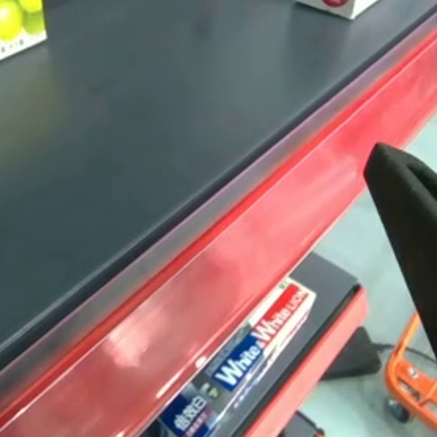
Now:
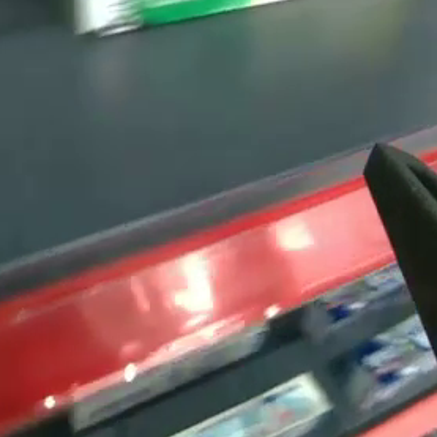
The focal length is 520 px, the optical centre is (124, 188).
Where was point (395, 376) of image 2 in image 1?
[206, 428]
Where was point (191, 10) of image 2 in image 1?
out of view
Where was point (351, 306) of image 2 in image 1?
hidden
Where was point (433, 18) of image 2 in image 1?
[52, 111]
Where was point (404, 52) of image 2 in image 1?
out of view
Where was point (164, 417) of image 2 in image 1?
out of view
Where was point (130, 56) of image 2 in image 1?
out of view
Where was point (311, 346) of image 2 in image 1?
hidden
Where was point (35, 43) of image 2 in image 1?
out of view
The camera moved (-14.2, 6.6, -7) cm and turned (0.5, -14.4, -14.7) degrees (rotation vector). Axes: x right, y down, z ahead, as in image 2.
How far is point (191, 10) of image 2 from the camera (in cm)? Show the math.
In image 1: out of view, so can't triangulate
Depth by eye ≈ 28.2 cm
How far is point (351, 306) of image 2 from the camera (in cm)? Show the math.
In image 1: hidden, so can't triangulate
Depth by eye ≈ 57.5 cm
